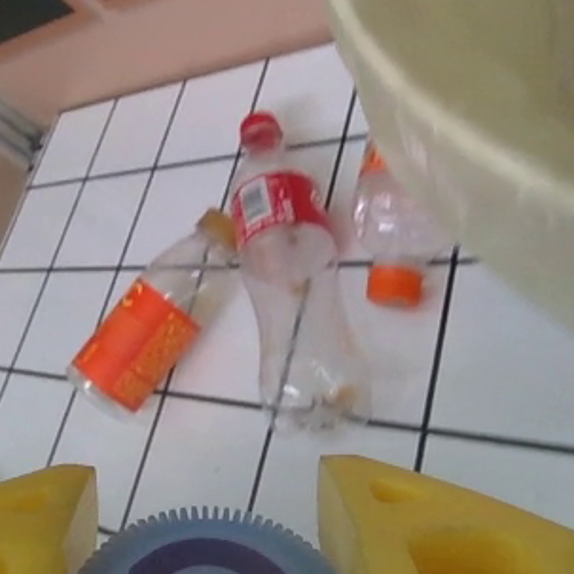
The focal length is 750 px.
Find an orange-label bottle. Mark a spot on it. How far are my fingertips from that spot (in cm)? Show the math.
Where the fingertips would meet: pixel (207, 499), depth ≈ 9.3 cm
Orange-label bottle: pixel (146, 330), depth ≈ 50.3 cm
Ahead = object depth - fingertip depth = 50.3 - 9.3 = 41.0 cm
Right of the fingertips ≈ -3.2 cm
Down from the fingertips ≈ 3.7 cm
Total distance = √(ahead² + right² + down²) = √(41.0² + (-3.2)² + 3.7²) = 41.3 cm
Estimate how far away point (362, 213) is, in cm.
44.0
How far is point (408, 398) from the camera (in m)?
0.414
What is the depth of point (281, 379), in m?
0.471
